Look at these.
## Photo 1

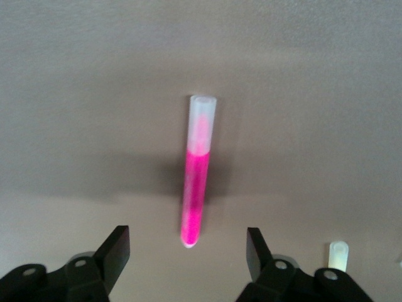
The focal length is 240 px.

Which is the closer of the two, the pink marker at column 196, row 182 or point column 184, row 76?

Depth-wise, of the pink marker at column 196, row 182 and point column 184, row 76, the nearer is point column 184, row 76.

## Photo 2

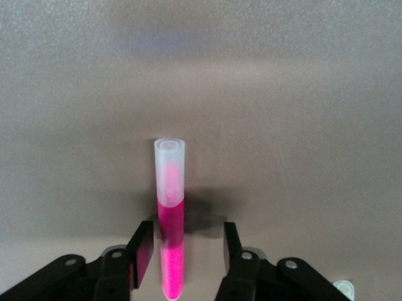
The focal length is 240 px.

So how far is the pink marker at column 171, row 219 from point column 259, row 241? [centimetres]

A straight line from the pink marker at column 171, row 219 to point column 259, row 241 would be 6.9 centimetres long.

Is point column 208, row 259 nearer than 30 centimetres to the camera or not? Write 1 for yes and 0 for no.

1

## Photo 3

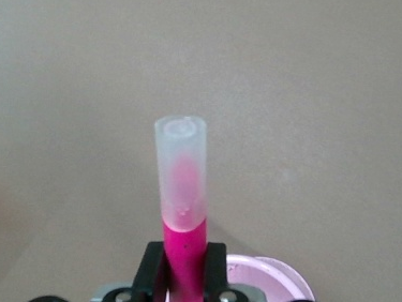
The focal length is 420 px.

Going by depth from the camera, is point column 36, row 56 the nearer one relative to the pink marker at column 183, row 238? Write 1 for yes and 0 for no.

0

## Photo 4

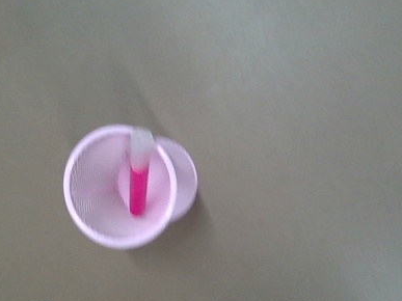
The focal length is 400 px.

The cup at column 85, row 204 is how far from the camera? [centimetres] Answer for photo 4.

The cup at column 85, row 204 is at a depth of 32.7 centimetres.

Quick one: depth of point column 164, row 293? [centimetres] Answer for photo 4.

Measured from the camera, point column 164, row 293 is 39.0 centimetres away.

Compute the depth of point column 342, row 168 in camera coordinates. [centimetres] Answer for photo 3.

The estimated depth of point column 342, row 168 from the camera is 31.7 centimetres.

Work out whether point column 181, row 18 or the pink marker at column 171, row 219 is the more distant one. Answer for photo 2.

Out of point column 181, row 18 and the pink marker at column 171, row 219, the one further from the camera is the pink marker at column 171, row 219.

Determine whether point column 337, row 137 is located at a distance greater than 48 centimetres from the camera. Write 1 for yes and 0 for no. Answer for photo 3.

0

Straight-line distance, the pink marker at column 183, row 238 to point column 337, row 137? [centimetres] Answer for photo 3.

A straight line from the pink marker at column 183, row 238 to point column 337, row 137 would be 21.1 centimetres long.

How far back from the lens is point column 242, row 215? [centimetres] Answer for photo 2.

The range from the camera to point column 242, row 215 is 15.9 centimetres.

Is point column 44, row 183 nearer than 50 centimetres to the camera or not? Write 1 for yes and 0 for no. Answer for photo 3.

1

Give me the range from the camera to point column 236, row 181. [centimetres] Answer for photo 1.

The picture puts point column 236, row 181 at a depth of 18.7 centimetres.

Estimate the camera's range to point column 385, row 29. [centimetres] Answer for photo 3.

The distance from the camera to point column 385, row 29 is 32.9 centimetres.

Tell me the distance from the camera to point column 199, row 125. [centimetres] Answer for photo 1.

In camera coordinates, point column 199, row 125 has a depth of 15.2 centimetres.

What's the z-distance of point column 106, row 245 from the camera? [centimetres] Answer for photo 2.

The estimated depth of point column 106, row 245 from the camera is 17.0 centimetres.

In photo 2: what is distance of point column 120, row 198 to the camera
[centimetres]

Point column 120, row 198 is at a depth of 14.9 centimetres.

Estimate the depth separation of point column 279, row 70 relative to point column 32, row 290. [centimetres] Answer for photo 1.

Seen from the camera, point column 279, row 70 lies further off than point column 32, row 290 by about 4.4 centimetres.

